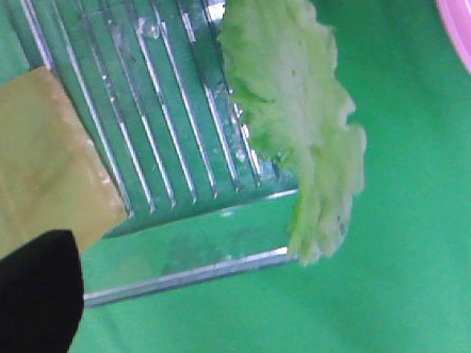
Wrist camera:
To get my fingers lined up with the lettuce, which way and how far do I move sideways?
0.7 centimeters to the right.
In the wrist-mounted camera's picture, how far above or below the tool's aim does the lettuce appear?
0.7 centimeters up.
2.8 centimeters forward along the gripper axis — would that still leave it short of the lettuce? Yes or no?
Yes.
